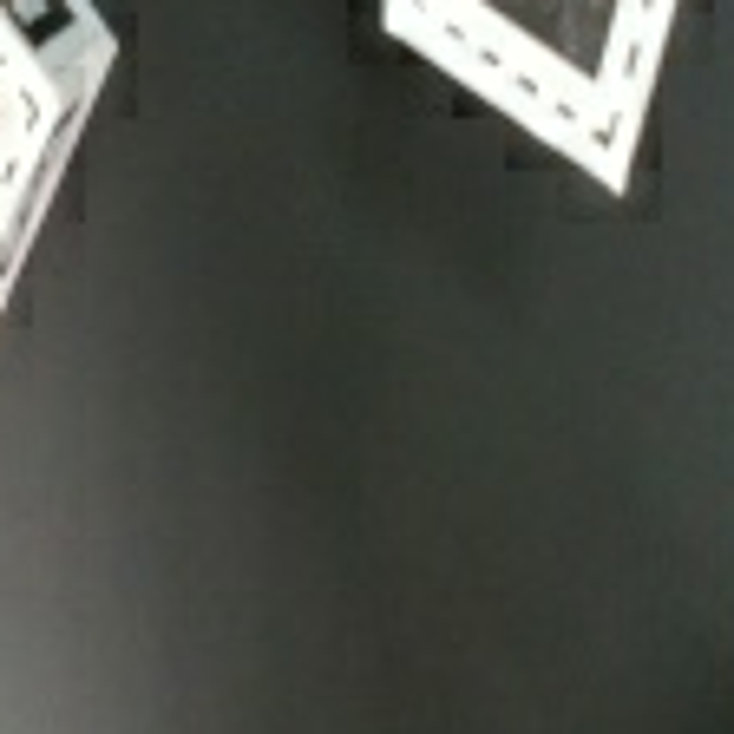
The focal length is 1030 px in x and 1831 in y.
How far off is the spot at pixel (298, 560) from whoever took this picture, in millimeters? About 165 mm
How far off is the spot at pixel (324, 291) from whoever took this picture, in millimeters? About 157 mm
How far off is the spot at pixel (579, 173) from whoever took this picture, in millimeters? About 155 mm
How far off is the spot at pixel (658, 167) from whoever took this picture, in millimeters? About 155 mm
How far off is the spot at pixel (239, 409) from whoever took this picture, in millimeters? About 160 mm
